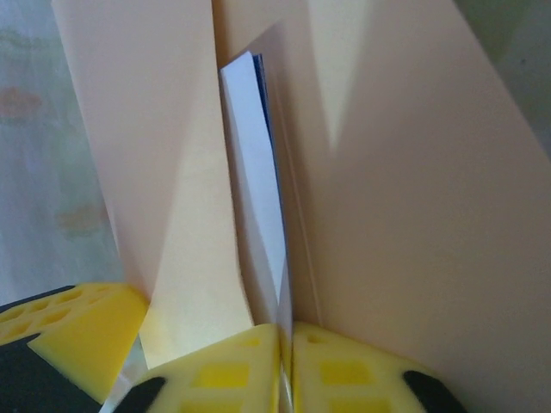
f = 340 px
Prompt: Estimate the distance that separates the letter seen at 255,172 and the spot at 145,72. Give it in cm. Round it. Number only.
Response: 5

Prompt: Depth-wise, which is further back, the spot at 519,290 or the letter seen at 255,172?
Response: letter seen at 255,172

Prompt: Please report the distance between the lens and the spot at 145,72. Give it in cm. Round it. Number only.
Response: 11

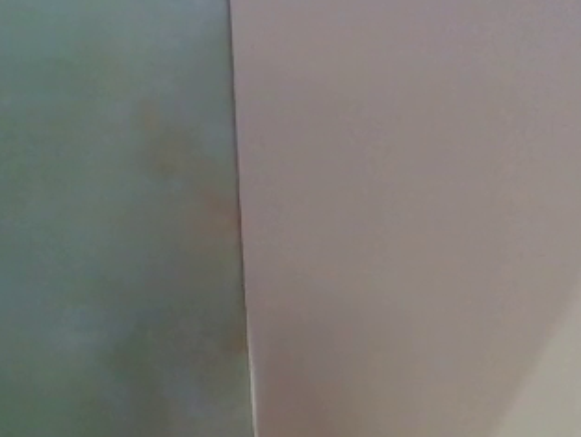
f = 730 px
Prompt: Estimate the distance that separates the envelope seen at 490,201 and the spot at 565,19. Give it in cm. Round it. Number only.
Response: 4

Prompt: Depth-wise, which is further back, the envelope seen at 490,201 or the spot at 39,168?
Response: envelope seen at 490,201

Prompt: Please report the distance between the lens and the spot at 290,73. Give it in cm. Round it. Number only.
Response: 10

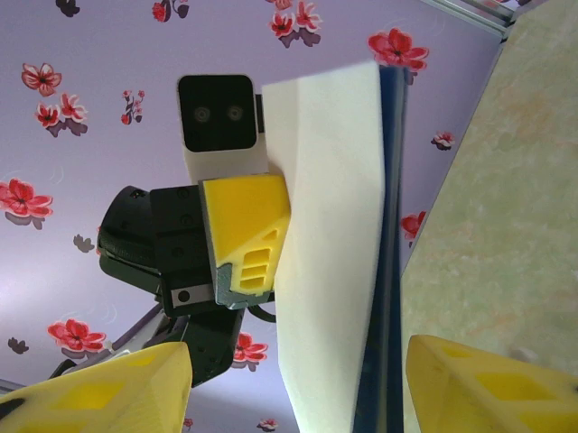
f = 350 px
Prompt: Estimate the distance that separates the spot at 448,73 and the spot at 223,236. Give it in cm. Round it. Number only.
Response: 69

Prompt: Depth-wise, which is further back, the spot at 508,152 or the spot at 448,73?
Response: spot at 448,73

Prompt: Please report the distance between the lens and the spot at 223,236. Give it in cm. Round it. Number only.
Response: 12

